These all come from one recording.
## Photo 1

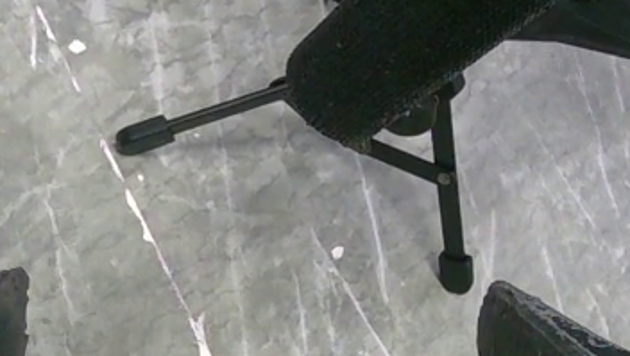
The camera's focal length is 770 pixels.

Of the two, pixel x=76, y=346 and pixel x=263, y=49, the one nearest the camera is pixel x=76, y=346.
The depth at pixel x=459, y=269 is 37.6 centimeters.
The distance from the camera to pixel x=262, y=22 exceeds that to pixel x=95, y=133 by 8.5 centimeters.
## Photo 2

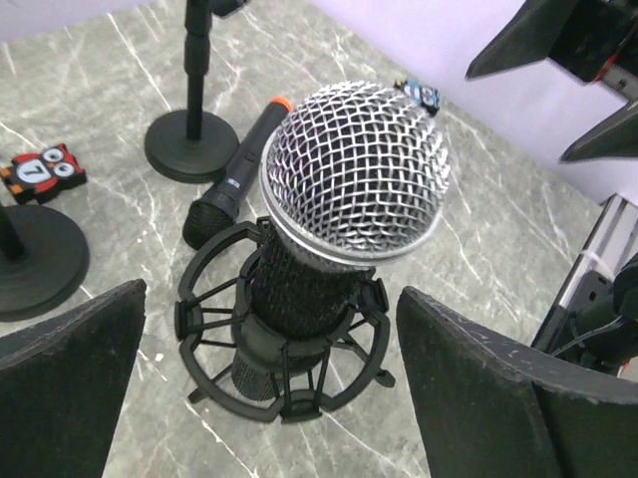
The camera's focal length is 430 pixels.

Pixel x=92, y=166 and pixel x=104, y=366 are 40.2 centimeters apart.
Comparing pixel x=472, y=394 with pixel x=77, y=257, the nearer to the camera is pixel x=472, y=394.
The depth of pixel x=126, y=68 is 54.8 centimeters.
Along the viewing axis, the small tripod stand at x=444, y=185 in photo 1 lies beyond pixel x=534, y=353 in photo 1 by 23.3 centimeters.
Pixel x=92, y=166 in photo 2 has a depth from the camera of 44.9 centimeters.
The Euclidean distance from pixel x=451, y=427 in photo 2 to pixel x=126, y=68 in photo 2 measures 59.5 centimeters.
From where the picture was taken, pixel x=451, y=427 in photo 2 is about 10.2 centimeters away.
